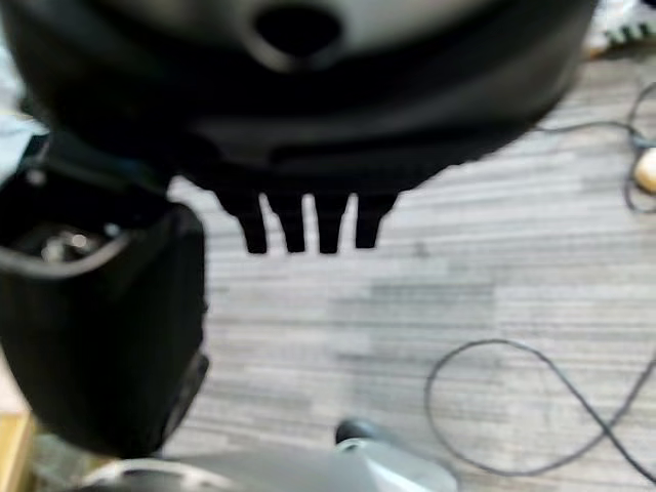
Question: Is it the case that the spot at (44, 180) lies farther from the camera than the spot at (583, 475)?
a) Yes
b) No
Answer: b

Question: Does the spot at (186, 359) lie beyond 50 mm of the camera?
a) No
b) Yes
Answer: b

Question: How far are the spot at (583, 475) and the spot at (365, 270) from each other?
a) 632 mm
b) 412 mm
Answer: b

